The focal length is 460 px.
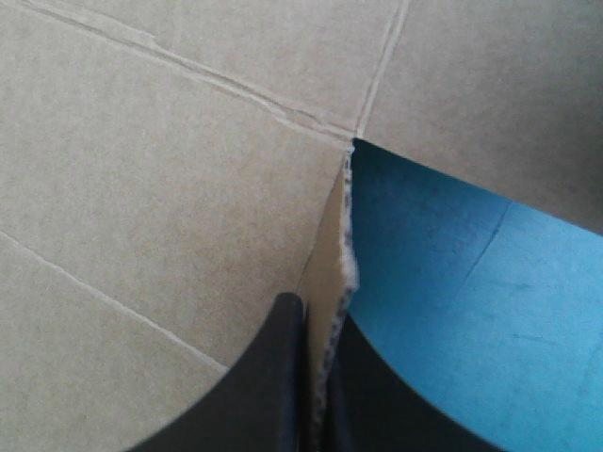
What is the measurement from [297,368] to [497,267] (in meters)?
0.139

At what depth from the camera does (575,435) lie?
19.4 cm

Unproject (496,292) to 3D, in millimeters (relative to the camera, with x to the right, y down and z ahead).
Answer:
(83, 38, 199)

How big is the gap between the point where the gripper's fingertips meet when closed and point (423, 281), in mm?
98

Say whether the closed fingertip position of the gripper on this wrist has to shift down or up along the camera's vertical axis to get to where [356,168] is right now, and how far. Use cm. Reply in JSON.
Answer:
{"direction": "up", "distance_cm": 4.8}

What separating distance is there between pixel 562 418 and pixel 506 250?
73 mm

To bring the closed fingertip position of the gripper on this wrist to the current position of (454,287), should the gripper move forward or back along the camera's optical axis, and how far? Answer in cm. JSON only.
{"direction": "forward", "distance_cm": 8.0}

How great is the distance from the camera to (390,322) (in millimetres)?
208

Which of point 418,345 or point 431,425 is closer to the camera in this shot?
point 431,425

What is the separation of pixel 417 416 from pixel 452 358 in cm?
14.8

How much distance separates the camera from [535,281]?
195 millimetres

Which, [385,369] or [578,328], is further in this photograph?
[578,328]

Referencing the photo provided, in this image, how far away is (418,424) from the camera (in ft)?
0.216

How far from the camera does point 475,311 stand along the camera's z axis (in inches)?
7.90

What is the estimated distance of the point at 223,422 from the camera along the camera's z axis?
0.066 m

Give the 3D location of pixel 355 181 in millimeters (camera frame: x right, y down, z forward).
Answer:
(25, -10, 210)

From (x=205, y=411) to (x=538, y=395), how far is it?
0.177 m

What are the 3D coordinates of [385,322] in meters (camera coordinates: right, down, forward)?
(0.038, 0.053, 0.208)

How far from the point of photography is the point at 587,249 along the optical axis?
7.52 inches

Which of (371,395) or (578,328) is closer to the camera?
(371,395)

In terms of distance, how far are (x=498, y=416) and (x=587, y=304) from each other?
0.060 metres

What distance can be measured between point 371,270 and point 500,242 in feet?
0.182

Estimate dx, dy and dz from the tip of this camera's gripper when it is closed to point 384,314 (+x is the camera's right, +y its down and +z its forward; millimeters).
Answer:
(36, 18, 86)

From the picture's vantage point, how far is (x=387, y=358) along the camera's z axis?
0.685 feet

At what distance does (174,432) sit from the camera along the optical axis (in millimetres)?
63
